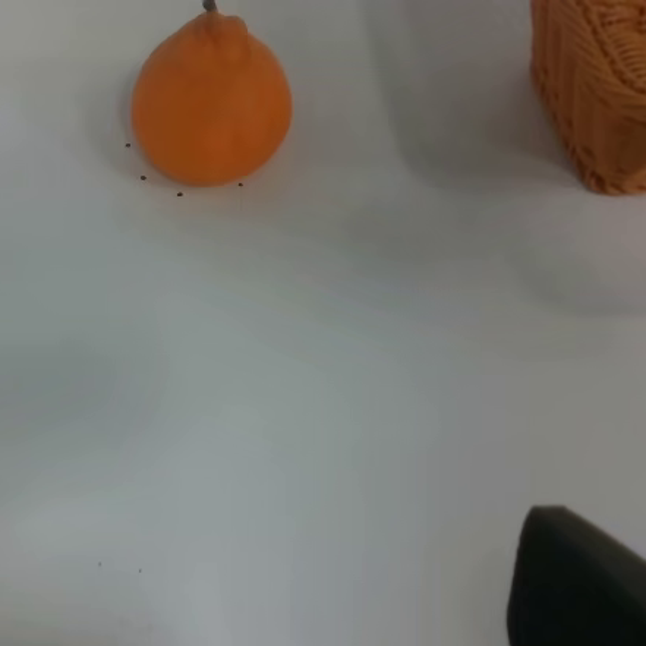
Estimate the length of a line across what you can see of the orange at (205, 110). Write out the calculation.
Real size: about 8.2 cm
Edges: (151, 163), (268, 50)
Size in pixels = sqrt((268 - 151)^2 + (163 - 50)^2) = 163 px
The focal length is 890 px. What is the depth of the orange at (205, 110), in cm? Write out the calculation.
Depth = focal length * real size / size in pixels = 890 * 8.2 / 163 = 44.8 cm
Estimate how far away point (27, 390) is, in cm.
41.1
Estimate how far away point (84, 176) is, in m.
0.483
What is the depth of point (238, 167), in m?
0.452
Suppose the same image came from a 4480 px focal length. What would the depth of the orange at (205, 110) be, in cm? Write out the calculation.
Depth = focal length * real size / size in pixels = 4480 * 8.2 / 163 = 225.4 cm
